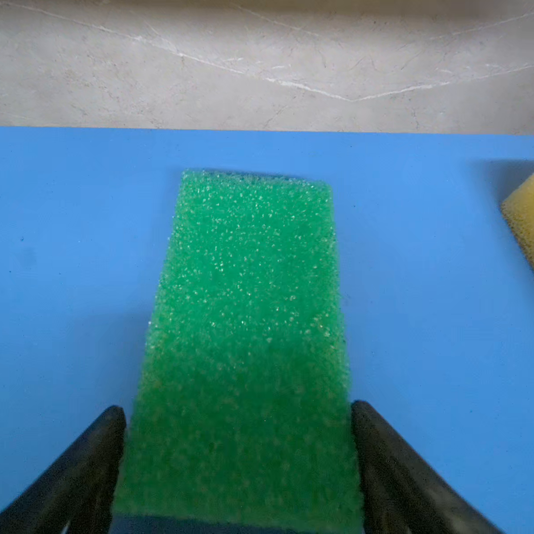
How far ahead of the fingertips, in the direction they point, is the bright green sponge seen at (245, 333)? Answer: Still 1.3 cm.
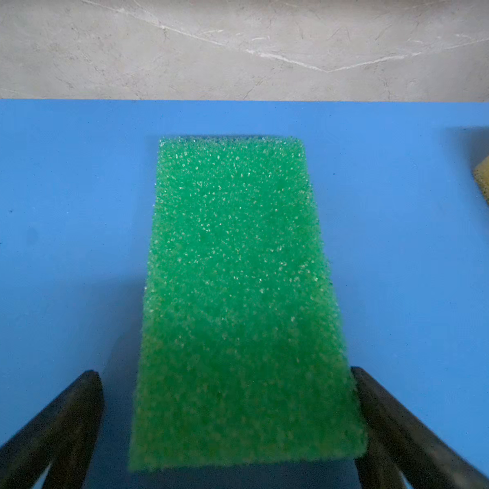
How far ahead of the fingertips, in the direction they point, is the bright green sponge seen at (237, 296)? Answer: Still 1.2 cm.
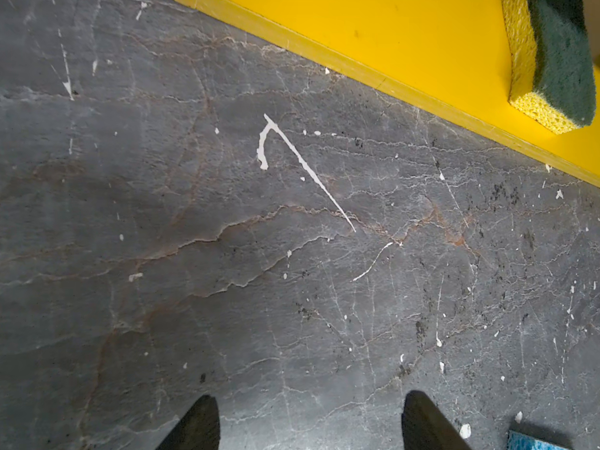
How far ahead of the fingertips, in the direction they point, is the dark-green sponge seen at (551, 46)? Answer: Still 18.8 cm.
